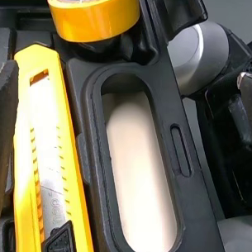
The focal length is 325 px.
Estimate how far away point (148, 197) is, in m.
0.149
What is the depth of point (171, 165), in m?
0.157
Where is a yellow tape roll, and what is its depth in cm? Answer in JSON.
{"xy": [93, 8], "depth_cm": 16.5}
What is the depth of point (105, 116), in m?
0.174
